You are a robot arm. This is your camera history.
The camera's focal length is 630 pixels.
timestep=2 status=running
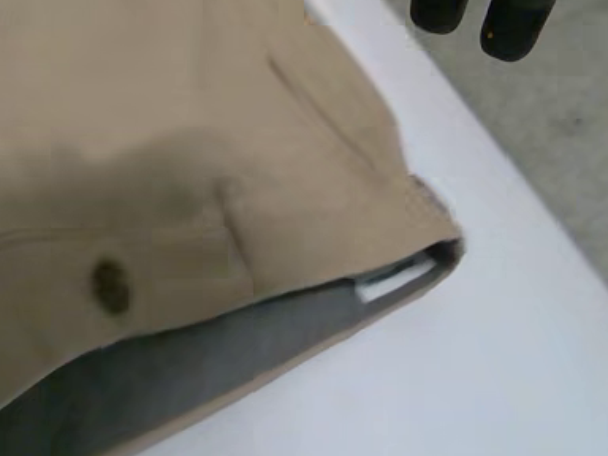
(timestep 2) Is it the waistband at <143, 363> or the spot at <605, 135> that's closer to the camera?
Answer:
the waistband at <143, 363>
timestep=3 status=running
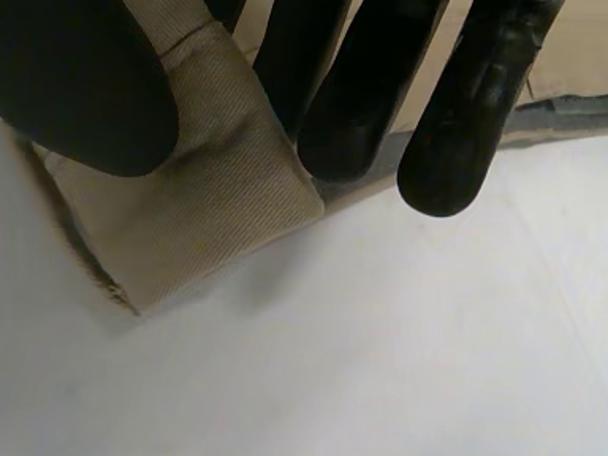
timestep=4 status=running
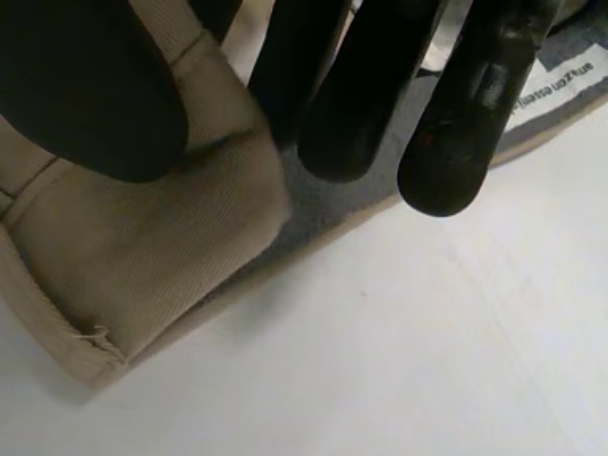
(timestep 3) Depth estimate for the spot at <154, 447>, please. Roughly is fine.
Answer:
0.15 metres
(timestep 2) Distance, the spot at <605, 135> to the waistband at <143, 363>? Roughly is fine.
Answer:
0.58 metres
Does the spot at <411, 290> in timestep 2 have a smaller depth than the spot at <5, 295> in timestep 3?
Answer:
no
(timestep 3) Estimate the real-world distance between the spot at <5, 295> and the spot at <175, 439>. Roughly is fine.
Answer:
0.05 metres
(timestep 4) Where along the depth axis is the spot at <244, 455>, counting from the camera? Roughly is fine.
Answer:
0.16 metres
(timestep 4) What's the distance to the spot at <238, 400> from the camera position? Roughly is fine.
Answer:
0.16 metres
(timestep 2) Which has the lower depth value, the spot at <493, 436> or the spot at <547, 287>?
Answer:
the spot at <493, 436>
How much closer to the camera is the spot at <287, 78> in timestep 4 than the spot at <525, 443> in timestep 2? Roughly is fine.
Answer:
0.24 metres
